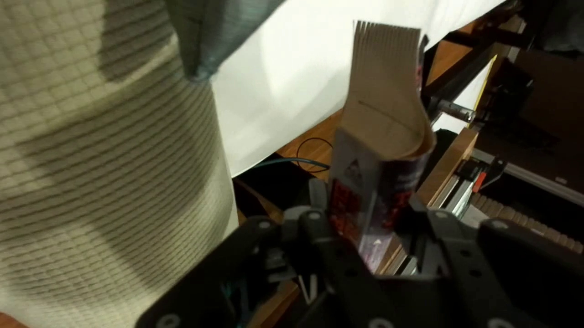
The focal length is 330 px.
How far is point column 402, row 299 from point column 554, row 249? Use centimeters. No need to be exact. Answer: The distance is about 6 centimeters.
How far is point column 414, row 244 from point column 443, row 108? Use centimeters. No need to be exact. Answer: The distance is about 152 centimeters.
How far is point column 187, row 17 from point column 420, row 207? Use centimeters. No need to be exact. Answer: The distance is about 13 centimeters.
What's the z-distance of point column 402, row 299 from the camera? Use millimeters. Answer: I'd say 87 millimeters.
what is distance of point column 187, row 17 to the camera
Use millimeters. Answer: About 148 millimeters.
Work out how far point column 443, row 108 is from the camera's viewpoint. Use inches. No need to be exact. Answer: Around 59 inches.
